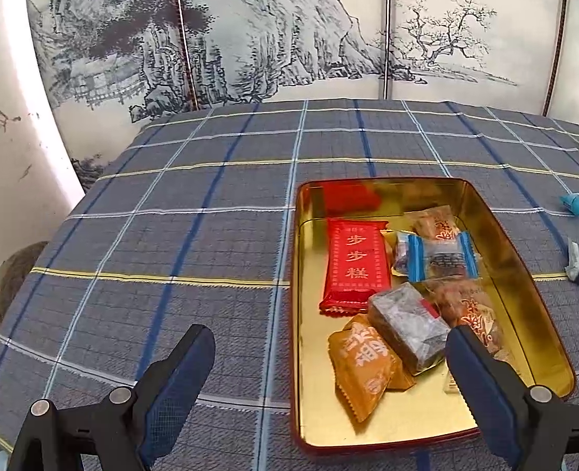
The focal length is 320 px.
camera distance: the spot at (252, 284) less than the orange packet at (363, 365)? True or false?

false

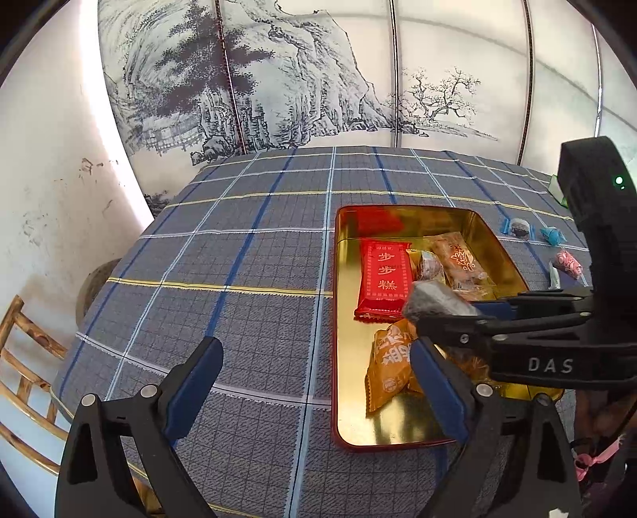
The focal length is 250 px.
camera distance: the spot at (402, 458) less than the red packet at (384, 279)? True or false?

true

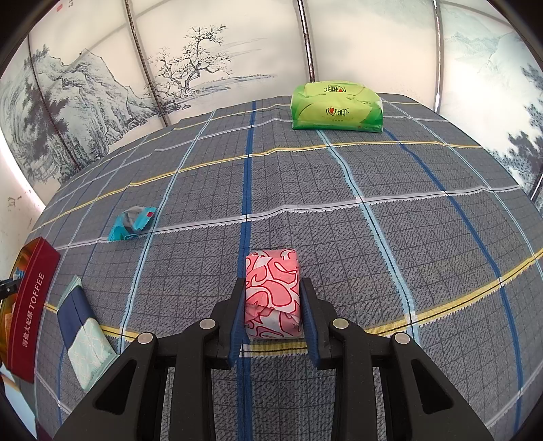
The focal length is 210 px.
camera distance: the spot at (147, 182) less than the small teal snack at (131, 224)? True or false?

false

